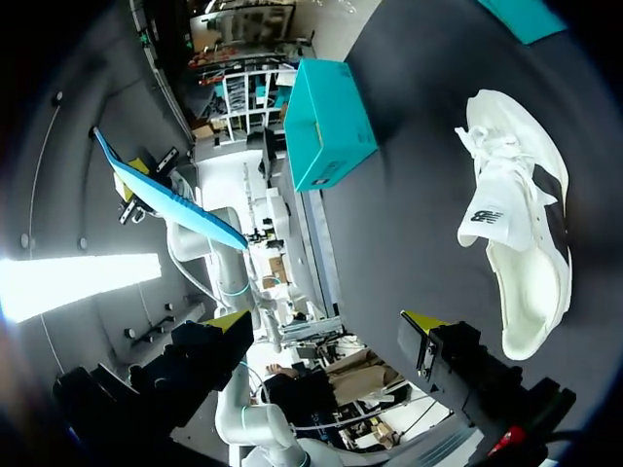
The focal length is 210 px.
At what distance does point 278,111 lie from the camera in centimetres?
380.8

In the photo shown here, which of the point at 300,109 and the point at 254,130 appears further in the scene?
the point at 254,130

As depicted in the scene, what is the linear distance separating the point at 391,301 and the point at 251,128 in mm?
5038

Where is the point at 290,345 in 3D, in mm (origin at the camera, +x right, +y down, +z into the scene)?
(-395, 1163, 1997)

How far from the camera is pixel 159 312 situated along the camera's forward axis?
8.738ft

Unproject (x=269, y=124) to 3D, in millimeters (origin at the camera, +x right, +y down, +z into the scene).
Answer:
(-1358, -2720, 4146)

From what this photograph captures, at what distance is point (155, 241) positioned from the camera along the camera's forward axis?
312.7 centimetres

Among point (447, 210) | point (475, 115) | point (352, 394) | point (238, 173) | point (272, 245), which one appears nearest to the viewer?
point (475, 115)

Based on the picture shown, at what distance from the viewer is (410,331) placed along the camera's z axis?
0.289ft

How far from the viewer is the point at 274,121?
13.519ft

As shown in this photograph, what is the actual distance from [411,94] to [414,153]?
0.12 meters

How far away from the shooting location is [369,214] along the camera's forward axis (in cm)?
55.1

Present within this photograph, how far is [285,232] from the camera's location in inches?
84.76

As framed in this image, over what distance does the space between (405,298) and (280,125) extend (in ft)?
15.72

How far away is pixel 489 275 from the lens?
23.5 cm

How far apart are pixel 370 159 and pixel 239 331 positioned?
0.49 metres

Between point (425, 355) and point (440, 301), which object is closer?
point (425, 355)

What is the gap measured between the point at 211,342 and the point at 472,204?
186mm

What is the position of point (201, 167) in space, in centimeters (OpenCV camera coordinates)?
(-317.4, -182.2, 428.4)

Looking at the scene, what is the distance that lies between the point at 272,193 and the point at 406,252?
89.85 inches

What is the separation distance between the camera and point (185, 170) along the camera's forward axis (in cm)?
410.4

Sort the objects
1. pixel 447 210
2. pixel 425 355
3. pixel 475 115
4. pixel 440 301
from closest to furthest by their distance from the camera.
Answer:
pixel 425 355, pixel 475 115, pixel 447 210, pixel 440 301

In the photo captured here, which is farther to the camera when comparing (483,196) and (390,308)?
(390,308)
